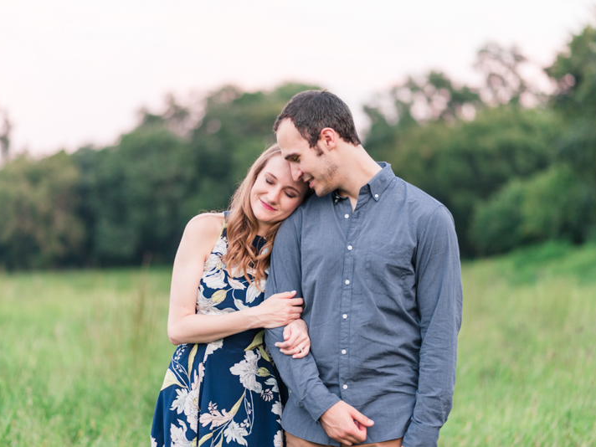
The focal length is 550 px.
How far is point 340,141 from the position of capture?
2174mm

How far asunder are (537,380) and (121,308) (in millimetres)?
4061

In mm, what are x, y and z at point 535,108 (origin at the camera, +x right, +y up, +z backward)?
(16290, 7907, -38051)

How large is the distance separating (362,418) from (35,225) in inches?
393

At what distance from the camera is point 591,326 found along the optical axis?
6634 millimetres

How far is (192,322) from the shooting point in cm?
233

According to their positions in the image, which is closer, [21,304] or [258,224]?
[258,224]

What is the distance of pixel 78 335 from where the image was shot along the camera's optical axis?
731cm

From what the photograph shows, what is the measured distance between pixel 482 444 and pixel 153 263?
2297 cm

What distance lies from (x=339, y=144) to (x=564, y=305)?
6.85 metres

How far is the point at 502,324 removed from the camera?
8313 millimetres

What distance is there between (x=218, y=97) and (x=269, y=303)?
37.8m

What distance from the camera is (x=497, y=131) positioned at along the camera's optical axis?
112ft

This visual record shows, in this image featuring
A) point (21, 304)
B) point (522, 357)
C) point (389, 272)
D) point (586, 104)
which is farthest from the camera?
point (586, 104)

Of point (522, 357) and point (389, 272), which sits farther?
point (522, 357)

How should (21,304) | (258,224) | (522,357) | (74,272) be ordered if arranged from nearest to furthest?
1. (258,224)
2. (522,357)
3. (21,304)
4. (74,272)

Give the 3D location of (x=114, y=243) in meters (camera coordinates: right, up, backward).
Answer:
(-6.78, -0.73, -20.13)

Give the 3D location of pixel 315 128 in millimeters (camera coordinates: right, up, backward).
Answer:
(66, 369, -2133)

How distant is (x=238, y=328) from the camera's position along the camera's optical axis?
2.29 metres

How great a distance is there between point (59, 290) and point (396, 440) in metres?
9.85

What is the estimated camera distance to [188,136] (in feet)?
115

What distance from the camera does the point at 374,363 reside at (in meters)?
2.05
